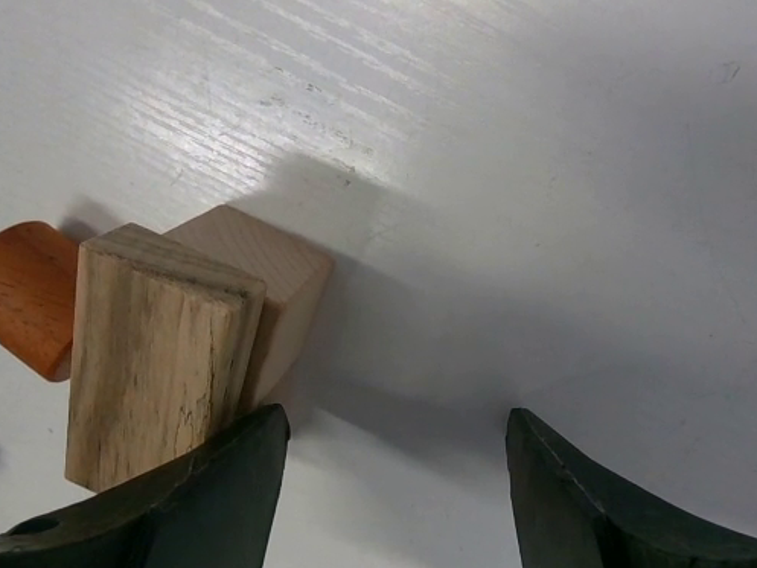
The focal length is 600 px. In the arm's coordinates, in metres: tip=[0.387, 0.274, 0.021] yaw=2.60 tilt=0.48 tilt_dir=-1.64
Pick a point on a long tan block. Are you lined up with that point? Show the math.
Long tan block: at (165, 312)
Going straight down, the gripper lands at: (401, 408)
Error right in the image ≈ -0.030 m
Error up in the image ≈ 0.042 m
Image right, in the arm's axes = (cos(yaw), sin(yaw)) = (cos(2.60), sin(2.60)) = (-0.857, 0.516)
Image up, in the arm's axes = (-sin(yaw), cos(yaw)) = (-0.516, -0.857)
Move = error right × image right + error up × image up = -0.030 × (-0.857, 0.516) + 0.042 × (-0.516, -0.857) = (0.004, -0.051) m
New position = tip + move = (0.387, 0.274) + (0.004, -0.051) = (0.391, 0.223) m
Distance to move = √(0.004² + (-0.051)²) = 0.051 m
Lined up (within 0.02 m)? 0.051 ≥ 0.02, so no
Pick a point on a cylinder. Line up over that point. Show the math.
Cylinder: at (12, 288)
Going straight down, the gripper lands at: (401, 408)
Error right in the image ≈ -0.083 m
Error up in the image ≈ 0.035 m
Image right, in the arm's axes = (cos(yaw), sin(yaw)) = (cos(2.60), sin(2.60)) = (-0.857, 0.516)
Image up, in the arm's axes = (-sin(yaw), cos(yaw)) = (-0.516, -0.857)
Move = error right × image right + error up × image up = -0.083 × (-0.857, 0.516) + 0.035 × (-0.516, -0.857) = (0.053, -0.073) m
New position = tip + move = (0.387, 0.274) + (0.053, -0.073) = (0.440, 0.201) m
Distance to move = √(0.053² + (-0.073)²) = 0.090 m
Lined up before moving (within 0.02 m)? 0.090 ≥ 0.02, so no
